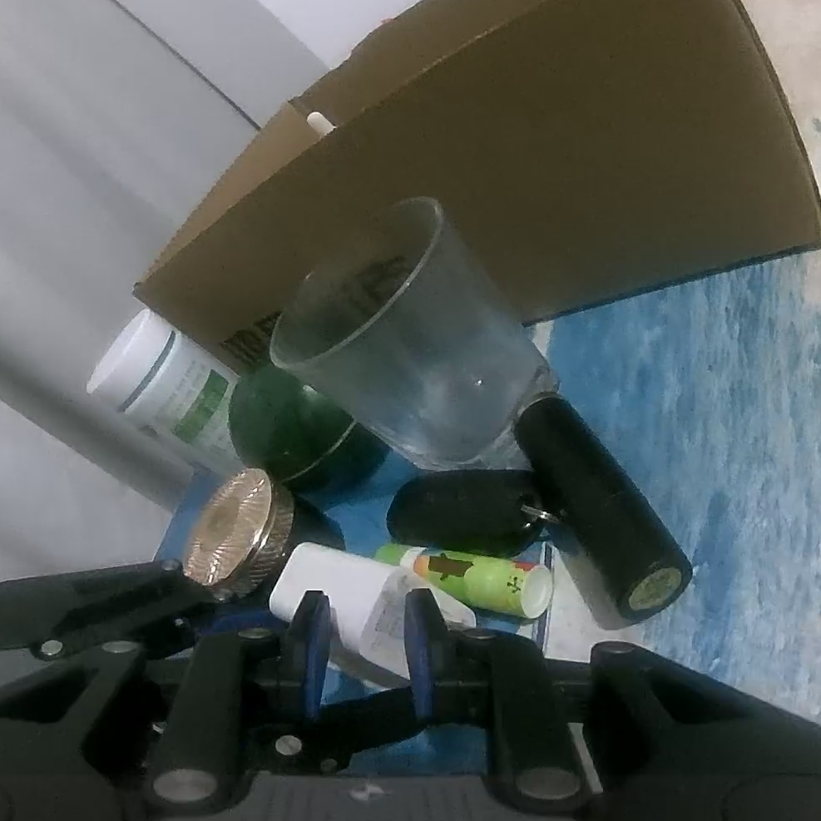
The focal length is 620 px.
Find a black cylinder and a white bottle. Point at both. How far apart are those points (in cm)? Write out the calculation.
Black cylinder: pixel (588, 488), depth ≈ 15.8 cm
White bottle: pixel (163, 380), depth ≈ 26.9 cm
Difference across the image ≈ 15.8 cm
Depth difference = 26.9 - 15.8 = 11.1 cm
Total distance = sqrt(difference across the image^2 + depth difference^2) = sqrt(15.8^2 + 11.1^2) = 19.3 cm
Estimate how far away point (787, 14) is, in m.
0.234
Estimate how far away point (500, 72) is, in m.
0.151
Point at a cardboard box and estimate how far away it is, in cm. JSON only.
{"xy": [583, 95], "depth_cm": 14.9}
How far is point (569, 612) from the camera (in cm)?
16.2
